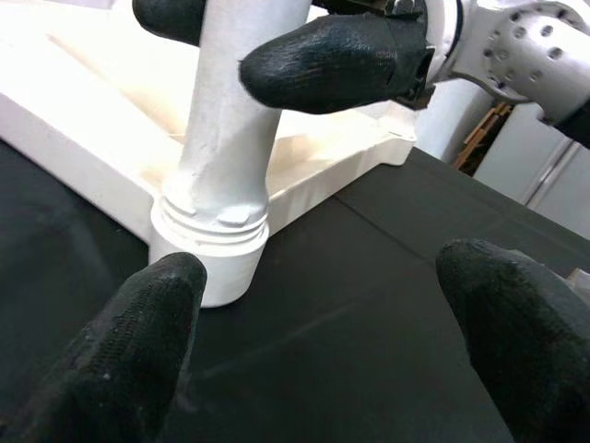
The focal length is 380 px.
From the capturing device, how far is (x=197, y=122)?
15.3 centimetres

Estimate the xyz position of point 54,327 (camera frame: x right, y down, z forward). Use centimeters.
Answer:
(-10.0, 4.4, 15.3)

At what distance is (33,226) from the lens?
195 millimetres

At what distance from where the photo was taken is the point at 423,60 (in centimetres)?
14.1

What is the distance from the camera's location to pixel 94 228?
206mm

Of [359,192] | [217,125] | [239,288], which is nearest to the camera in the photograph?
[217,125]

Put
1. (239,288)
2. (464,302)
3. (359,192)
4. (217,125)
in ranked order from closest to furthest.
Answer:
(464,302) < (217,125) < (239,288) < (359,192)

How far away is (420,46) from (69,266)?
179mm

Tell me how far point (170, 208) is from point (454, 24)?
0.495 feet

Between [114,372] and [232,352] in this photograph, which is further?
[232,352]

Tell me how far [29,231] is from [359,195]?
0.856ft

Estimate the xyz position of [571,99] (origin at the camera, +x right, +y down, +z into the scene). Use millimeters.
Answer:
(127, -57, 175)

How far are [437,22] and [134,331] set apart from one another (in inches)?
6.52

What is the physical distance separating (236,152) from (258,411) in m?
0.104

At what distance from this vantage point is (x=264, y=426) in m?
0.145

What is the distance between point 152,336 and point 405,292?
20.5 cm

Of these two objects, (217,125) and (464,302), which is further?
(217,125)

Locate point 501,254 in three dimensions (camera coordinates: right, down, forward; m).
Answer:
(0.044, 0.007, 0.082)

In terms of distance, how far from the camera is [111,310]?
70 mm

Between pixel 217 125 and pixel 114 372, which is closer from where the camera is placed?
pixel 114 372

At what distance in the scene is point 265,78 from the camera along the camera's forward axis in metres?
0.080

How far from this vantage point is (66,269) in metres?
0.179

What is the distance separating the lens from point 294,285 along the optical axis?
21.9 centimetres
